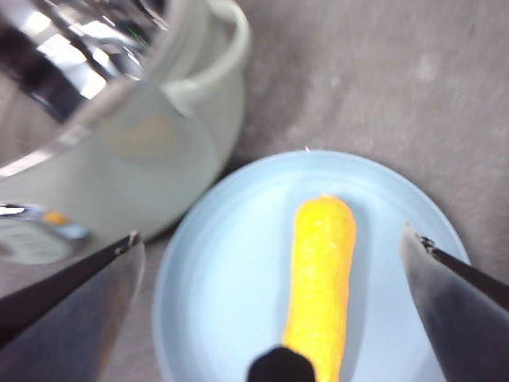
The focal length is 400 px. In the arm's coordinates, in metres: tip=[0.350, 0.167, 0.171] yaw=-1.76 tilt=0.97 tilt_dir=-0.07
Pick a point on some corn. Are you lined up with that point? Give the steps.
Corn: pixel (321, 279)
Where the gripper would land if lowered straight down: (308, 325)
Error right in the picture ≈ 0.009 m
Error up in the picture ≈ 0.024 m
Picture right, in the arm's axes = (cos(yaw), sin(yaw)) = (cos(-1.76), sin(-1.76)) = (-0.188, -0.982)
Picture up, in the arm's axes = (-sin(yaw), cos(yaw)) = (0.982, -0.188)
Move = error right × picture right + error up × picture up = 0.009 × (-0.188, -0.982) + 0.024 × (0.982, -0.188) = (0.022, -0.013) m
Goal = tip + move = (0.350, 0.167) + (0.022, -0.013) = (0.372, 0.154) m
Distance to move = √(0.022² + (-0.013)²) = 0.026 m
Lined up (within 0.02 m)? 0.026 ≥ 0.02, so no
